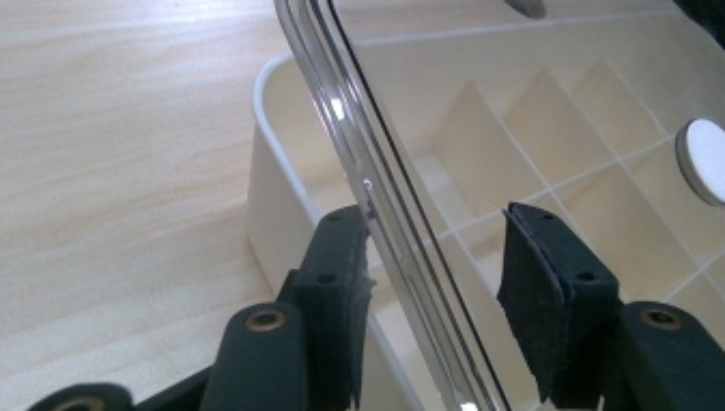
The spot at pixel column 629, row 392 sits 0.064 m from the camera.
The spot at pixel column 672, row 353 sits 0.058 m from the camera.
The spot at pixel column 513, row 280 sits 0.093 m from the camera.
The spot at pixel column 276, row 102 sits 0.153 m from the camera.
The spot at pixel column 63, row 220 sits 0.174 m from the camera.
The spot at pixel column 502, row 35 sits 0.198 m from the camera.
